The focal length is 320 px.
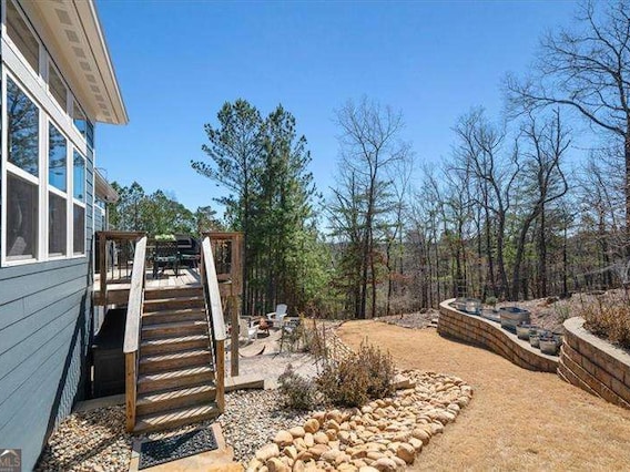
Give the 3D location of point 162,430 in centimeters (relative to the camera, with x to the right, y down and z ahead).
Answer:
(-168, 214, 349)

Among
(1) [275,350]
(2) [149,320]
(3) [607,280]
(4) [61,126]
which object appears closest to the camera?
(4) [61,126]

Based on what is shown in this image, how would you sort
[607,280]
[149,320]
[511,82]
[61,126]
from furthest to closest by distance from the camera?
[607,280], [511,82], [149,320], [61,126]

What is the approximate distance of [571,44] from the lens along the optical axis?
11884 mm

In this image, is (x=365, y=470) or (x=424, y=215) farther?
(x=424, y=215)

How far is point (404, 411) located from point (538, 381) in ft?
8.21

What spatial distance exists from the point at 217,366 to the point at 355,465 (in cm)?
188

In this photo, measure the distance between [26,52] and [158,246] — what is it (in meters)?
4.86

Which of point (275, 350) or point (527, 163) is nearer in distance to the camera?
point (275, 350)

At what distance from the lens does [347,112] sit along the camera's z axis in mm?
16720

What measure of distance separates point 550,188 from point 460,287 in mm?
7175

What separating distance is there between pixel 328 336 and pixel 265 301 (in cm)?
982

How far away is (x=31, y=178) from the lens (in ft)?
9.08

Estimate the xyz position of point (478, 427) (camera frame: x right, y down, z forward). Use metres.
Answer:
(1.76, 2.06, 3.51)

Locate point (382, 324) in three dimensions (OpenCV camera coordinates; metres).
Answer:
(2.31, 3.07, 11.26)

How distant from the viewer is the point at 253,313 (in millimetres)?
18336

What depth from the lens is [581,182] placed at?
43.1 ft

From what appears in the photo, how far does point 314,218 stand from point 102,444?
17.1 metres

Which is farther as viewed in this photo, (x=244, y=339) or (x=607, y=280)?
(x=607, y=280)

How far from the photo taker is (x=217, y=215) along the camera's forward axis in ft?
68.3

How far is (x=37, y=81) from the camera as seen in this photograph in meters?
2.89

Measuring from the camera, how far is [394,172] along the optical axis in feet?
56.6

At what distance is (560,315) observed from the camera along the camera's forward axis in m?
7.24
